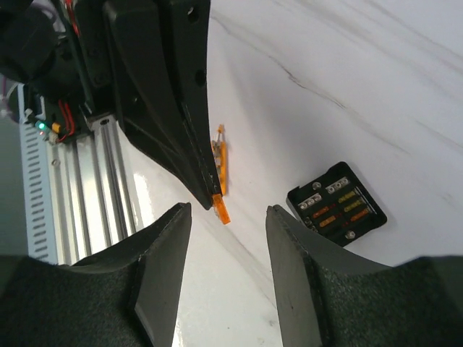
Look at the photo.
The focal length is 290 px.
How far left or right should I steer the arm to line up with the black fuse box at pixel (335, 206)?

12.8 cm to the right

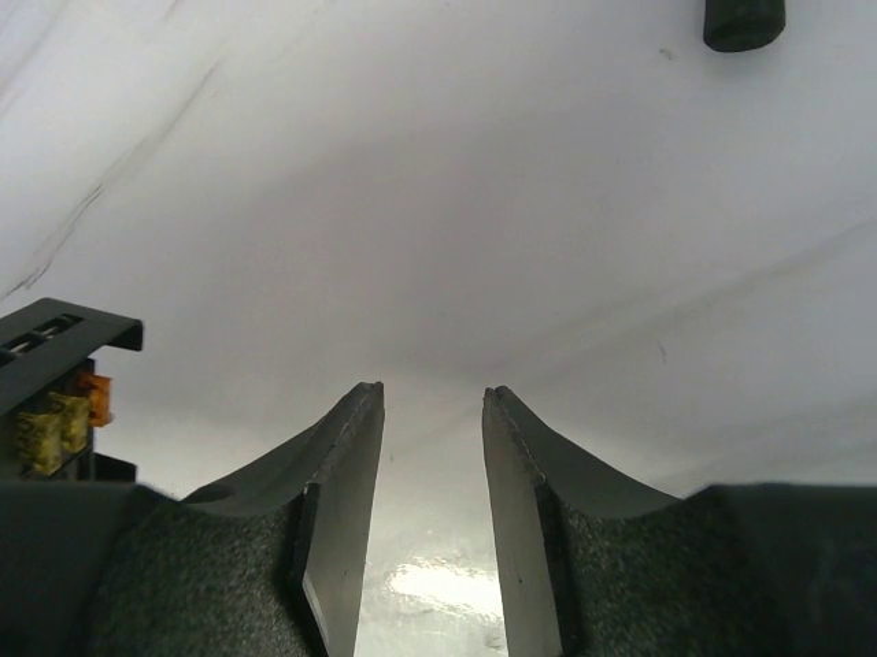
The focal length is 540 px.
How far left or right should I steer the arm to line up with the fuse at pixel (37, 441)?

10.9 cm to the left

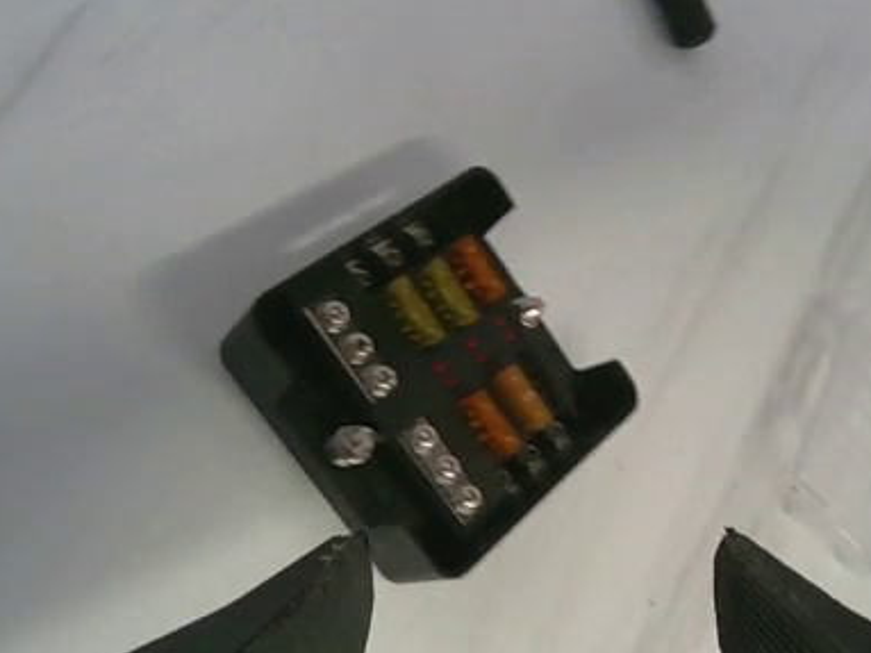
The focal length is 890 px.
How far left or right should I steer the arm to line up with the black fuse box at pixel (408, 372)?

2.9 cm to the left

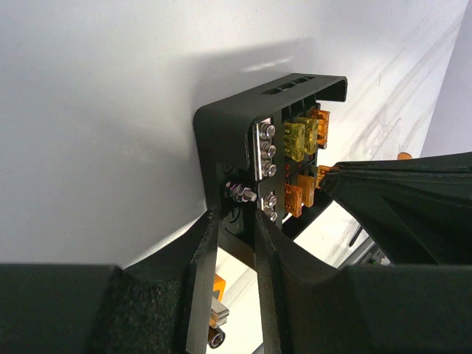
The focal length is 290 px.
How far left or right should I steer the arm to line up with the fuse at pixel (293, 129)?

3.3 cm to the right

